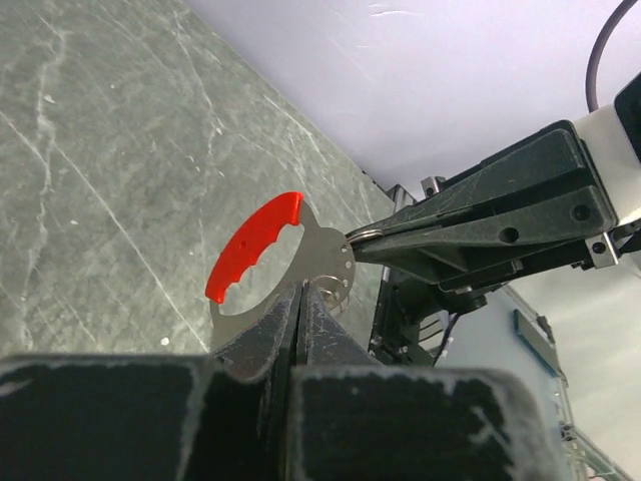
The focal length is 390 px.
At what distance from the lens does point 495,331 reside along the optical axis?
77.3 cm

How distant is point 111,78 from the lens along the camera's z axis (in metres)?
0.449

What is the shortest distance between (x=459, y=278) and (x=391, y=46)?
53.7cm

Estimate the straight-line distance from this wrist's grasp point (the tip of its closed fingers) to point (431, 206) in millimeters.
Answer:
87

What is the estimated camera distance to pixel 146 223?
387 mm

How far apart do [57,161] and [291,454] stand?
1.361 feet

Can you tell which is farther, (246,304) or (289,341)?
(246,304)

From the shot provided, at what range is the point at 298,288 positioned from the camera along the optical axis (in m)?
0.133

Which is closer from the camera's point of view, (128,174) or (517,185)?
(517,185)

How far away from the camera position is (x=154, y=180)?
1.372 ft

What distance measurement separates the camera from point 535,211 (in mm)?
191

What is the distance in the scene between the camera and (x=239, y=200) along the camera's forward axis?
48.8 centimetres

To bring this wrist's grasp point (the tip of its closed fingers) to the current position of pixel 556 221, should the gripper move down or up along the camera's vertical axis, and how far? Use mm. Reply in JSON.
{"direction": "up", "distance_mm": 29}

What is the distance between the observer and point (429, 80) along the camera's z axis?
0.667 metres

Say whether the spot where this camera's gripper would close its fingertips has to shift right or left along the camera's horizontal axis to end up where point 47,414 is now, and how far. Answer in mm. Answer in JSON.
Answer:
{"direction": "left", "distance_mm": 24}

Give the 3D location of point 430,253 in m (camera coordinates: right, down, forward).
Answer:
(0.060, 0.005, 0.213)

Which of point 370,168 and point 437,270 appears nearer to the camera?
point 437,270

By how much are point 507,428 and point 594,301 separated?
3.836 feet

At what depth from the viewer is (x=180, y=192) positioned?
43.4cm

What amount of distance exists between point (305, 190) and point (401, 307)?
0.222 m

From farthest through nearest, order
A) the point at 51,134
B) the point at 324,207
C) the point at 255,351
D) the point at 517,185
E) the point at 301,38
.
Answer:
1. the point at 301,38
2. the point at 324,207
3. the point at 51,134
4. the point at 517,185
5. the point at 255,351

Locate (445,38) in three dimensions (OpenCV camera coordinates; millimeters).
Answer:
(201, -327, 622)

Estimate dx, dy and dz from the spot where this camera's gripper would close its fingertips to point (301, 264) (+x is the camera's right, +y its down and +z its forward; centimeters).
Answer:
(-1.1, -0.7, 6.5)

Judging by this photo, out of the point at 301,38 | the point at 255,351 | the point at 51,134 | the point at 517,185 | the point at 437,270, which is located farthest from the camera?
the point at 301,38

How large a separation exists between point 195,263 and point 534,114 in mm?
608

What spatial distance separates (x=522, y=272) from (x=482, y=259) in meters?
0.025

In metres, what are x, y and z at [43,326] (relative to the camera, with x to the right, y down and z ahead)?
(-0.205, 0.062, 0.288)
